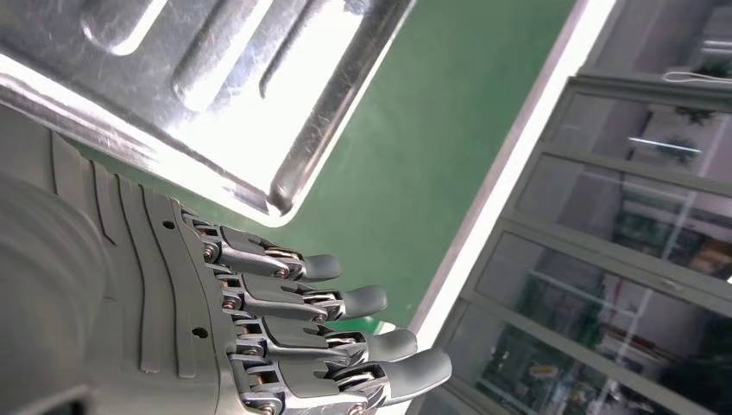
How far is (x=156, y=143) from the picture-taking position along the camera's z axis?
18.7cm

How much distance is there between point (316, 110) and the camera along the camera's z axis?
0.799 ft

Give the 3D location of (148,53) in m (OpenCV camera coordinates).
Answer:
(-0.101, -0.073, 0.170)

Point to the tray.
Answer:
(217, 77)

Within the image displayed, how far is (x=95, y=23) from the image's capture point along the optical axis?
6.05 inches

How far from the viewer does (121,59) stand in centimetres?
16.4

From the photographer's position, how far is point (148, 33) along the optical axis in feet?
0.55

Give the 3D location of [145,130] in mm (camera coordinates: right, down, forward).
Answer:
(-108, -40, 180)

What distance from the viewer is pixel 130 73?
16.8 cm

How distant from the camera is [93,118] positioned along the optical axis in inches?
6.49

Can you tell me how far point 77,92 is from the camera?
158mm

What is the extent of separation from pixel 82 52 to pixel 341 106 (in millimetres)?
140

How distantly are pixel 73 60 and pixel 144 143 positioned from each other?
0.04 metres
